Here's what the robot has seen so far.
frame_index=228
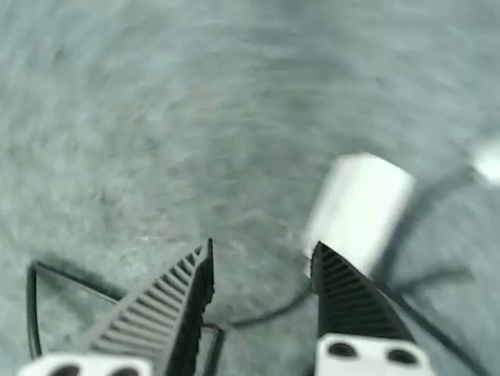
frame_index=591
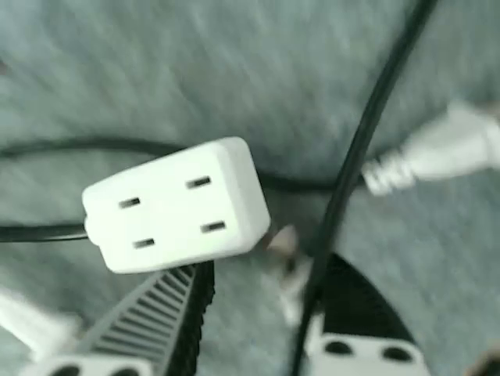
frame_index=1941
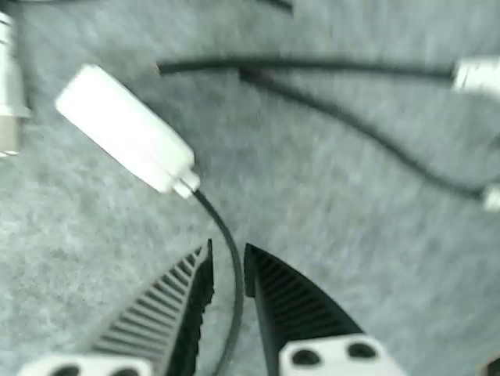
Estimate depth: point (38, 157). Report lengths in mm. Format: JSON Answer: {"value_mm": 138}
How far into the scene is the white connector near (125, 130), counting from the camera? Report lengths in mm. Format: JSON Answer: {"value_mm": 119}
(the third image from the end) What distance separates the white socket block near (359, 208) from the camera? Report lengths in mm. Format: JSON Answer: {"value_mm": 148}
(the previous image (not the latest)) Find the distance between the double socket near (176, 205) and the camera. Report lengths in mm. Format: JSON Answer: {"value_mm": 87}
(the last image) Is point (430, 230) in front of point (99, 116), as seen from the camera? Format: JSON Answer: {"value": false}
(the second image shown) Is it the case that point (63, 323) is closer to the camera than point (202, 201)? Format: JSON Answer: {"value": false}
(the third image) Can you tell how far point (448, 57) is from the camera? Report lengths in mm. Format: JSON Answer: {"value_mm": 129}
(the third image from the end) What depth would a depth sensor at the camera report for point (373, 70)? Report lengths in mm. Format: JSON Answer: {"value_mm": 140}
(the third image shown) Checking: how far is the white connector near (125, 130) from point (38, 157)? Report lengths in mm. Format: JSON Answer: {"value_mm": 44}
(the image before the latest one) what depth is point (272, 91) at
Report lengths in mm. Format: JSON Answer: {"value_mm": 101}
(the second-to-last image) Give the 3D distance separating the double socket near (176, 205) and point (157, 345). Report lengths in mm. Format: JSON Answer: {"value_mm": 31}
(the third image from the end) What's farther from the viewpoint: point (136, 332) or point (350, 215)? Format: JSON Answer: {"value": "point (350, 215)"}
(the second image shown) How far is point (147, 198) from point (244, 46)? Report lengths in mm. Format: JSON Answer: {"value_mm": 49}
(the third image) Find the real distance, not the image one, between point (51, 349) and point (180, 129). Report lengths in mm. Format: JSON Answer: {"value_mm": 109}
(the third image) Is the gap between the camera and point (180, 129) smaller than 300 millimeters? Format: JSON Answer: {"value": true}
